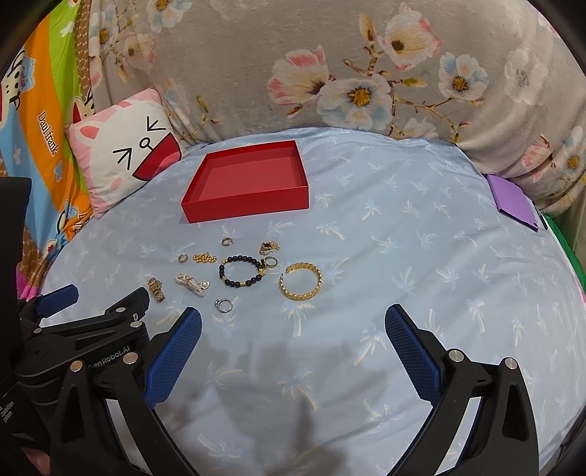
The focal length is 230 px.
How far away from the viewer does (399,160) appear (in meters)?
0.51

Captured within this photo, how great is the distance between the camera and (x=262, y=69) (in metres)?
0.48

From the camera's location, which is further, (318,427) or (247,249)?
(247,249)

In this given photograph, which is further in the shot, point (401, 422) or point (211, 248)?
point (211, 248)

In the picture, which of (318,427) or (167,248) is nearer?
(318,427)

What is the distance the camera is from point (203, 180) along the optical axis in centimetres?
50.3

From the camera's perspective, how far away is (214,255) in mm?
352

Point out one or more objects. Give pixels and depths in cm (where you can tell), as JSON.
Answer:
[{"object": "pearl bracelet", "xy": [191, 284]}, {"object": "empty red box", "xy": [249, 183], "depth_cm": 49.9}, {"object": "silver ring", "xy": [224, 305]}, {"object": "gold watch", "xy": [156, 289], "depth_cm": 29.6}, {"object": "dark bead bracelet", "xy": [242, 270]}, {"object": "gold bangle", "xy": [301, 281]}]

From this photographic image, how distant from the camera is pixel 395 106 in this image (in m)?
0.52

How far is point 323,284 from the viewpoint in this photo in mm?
300

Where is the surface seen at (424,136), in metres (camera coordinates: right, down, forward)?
(0.408, -0.344, 0.567)

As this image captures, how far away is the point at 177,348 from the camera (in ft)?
0.27

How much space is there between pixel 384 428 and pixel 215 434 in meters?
0.18

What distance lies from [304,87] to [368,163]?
28.2 cm

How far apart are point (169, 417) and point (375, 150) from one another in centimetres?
68.1

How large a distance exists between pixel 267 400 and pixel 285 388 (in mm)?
24

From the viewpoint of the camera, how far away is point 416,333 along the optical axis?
82 millimetres

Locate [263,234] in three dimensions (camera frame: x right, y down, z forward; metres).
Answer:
(-0.052, -0.021, 0.380)
